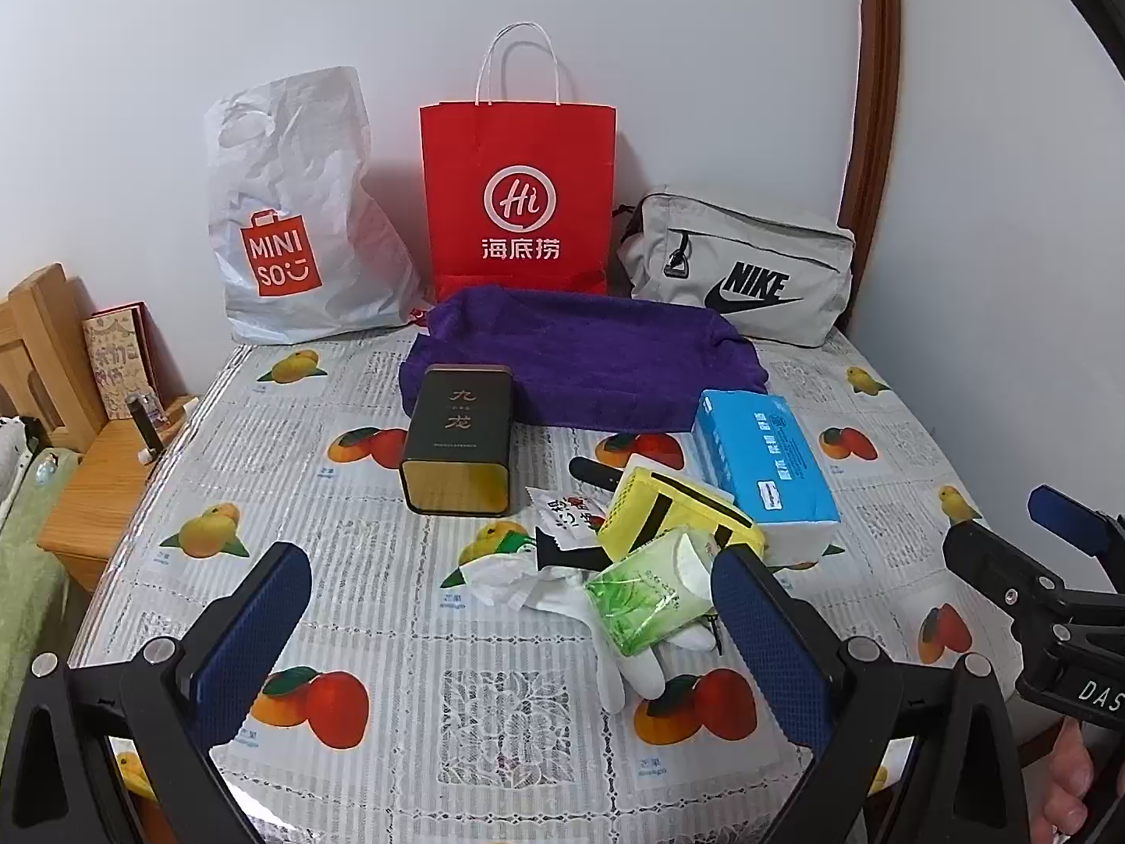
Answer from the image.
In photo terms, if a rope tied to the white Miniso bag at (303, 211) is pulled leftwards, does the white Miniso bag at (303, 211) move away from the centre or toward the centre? away from the centre
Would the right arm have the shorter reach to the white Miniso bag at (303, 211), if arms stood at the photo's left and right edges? no
